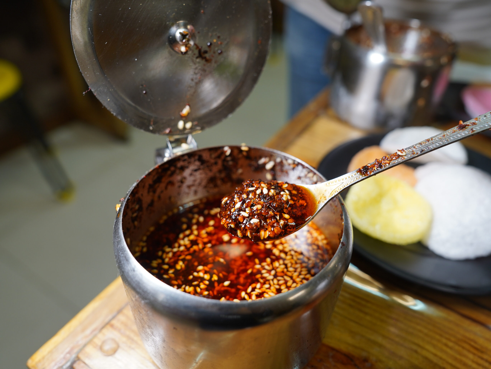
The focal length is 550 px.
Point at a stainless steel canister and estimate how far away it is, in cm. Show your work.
Location: (389, 75)
Opposite edges: (331, 92), (453, 56)
Apparent span = √((453 − 331)² + (92 − 56)²) = 127 px
Real span ≈ 9.8 cm
Distance = focal length × real span ÷ apparent span = 550 × 9.8 ÷ 127 = 42.4 cm
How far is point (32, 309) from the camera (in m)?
0.53
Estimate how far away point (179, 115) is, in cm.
31.9
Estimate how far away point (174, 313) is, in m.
0.24
